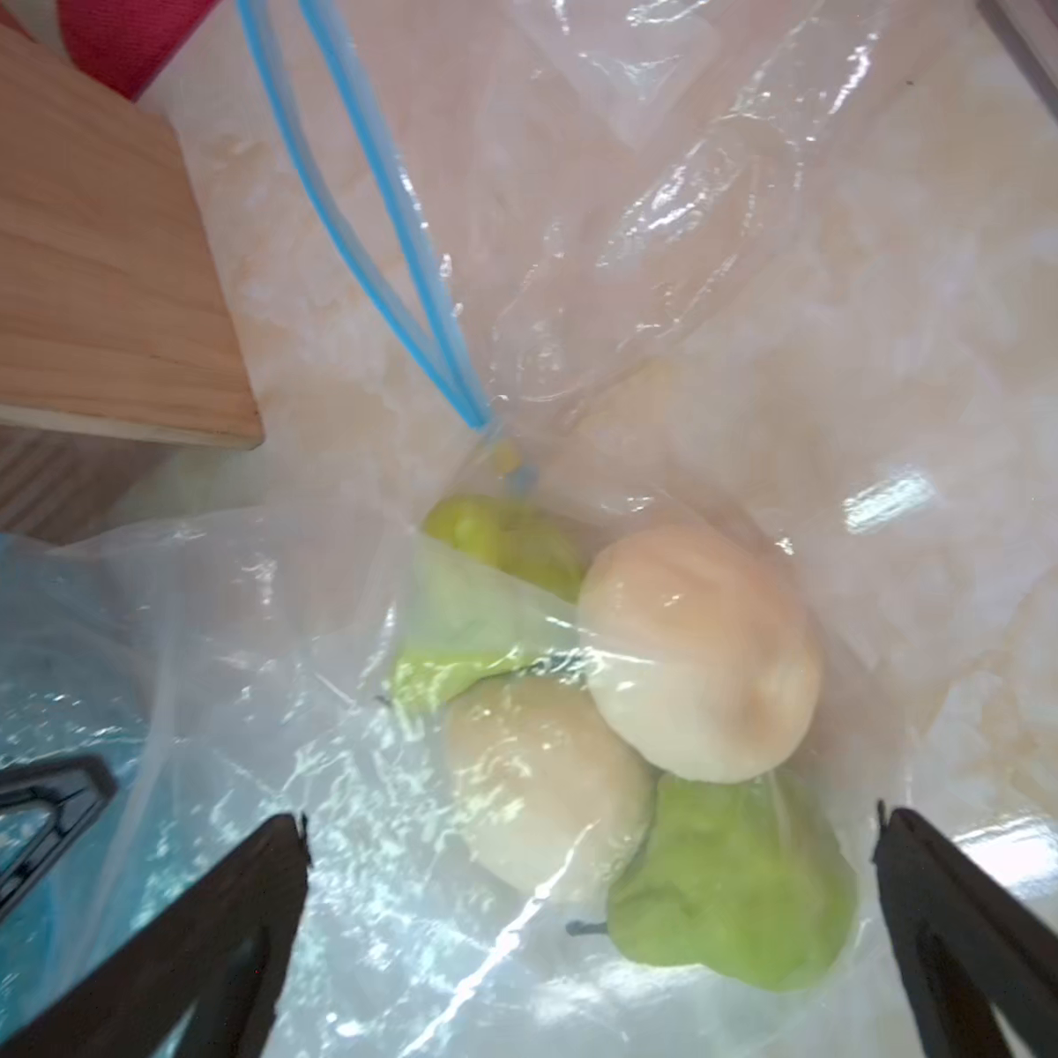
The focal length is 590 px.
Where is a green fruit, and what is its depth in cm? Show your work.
Location: (735, 890)
Endpoints: (640, 851), (857, 898)
Size in the image = sqrt((857 - 640)**2 + (898 - 851)**2) = 222 px
Real size ~ 7.5 cm
Depth = focal length * real size / size in the image = 590 * 7.5 / 222 = 19.9 cm
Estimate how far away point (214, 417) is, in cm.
30.2
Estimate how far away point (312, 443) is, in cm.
31.9
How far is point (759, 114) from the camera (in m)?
0.241
